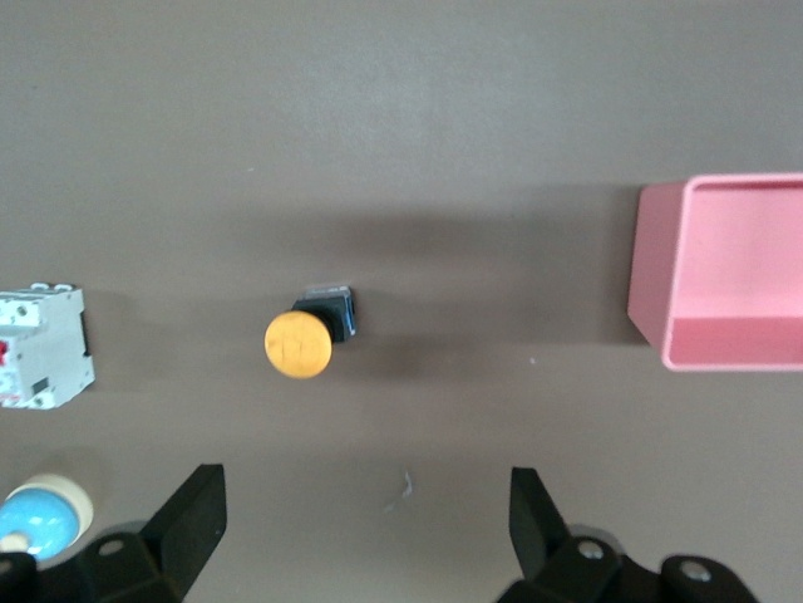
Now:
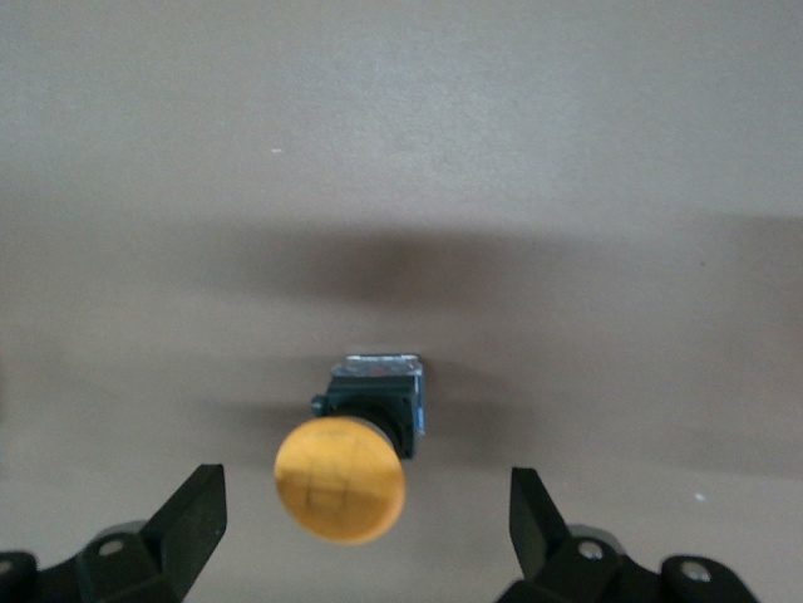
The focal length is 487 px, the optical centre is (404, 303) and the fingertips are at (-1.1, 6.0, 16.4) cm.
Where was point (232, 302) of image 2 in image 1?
[235, 263]
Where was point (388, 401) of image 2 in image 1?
[328, 310]
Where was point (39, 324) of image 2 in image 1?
[113, 287]
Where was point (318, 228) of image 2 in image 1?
[281, 214]
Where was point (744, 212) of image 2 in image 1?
[531, 183]
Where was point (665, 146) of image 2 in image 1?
[481, 144]
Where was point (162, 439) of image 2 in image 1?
[200, 354]
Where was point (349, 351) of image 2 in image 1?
[308, 287]
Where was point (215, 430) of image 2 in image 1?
[232, 345]
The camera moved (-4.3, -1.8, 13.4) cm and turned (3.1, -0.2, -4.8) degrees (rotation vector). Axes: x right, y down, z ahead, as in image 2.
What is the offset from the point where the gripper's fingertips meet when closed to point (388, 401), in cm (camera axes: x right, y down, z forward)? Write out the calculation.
In image 1: (328, 310)
Lens distortion: small
With the camera's turn undone = (328, 310) rotated by (-3.1, 0.2, 4.8) degrees = (328, 330)
Shift in y = 330 - 401 = -71 px
Pixels from centre = 330 - 303 = 27 px
Depth = (focal length · move down - pixels from centre · move ahead) / shift = (487 · (-1.8) - 27 · 13.4) / (-71) = (-876.6 - 361.8) / (-71) = -1238.4 / (-71) = 17.4 cm
Right of the camera = (x - centre x) · depth / focal length = (388 - 404) · 17.4 / 487 = -0.6 cm
Down from the camera = (y - centre y) · depth / focal length = (401 - 303) · 17.4 / 487 = 3.5 cm
Offset = (right, down, depth) - fingertips = (-0.6, 3.5, 17.4) - (-1.1, 6.0, 16.4) = (0.5, -2.5, 1.0) cm
Between the fingers? no
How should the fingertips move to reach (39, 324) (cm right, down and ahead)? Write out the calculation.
In image 1: (113, 287)
Lens distortion: small
With the camera's turn undone = (113, 287) rotated by (-3.1, 0.2, 4.8) degrees = (117, 289)
Shift in x = 117 - 39 = 78 px
Pixels from centre = 117 - 404 = -287 px
Depth = (focal length · move right - pixels from centre · move ahead) / shift = (487 · (-4.3) - (-287) · 13.4) / 78 = (-2094.1 - (-3845.8)) / 78 = 1751.7 / 78 = 22.5 cm
Right of the camera ≈ -17.1 cm
Down from the camera ≈ 1.0 cm
Offset = (right, down, depth) - fingertips = (-17.1, 1.0, 22.5) - (-1.1, 6.0, 16.4) = (-16.0, -5.0, 6.1) cm
Between the fingers? no
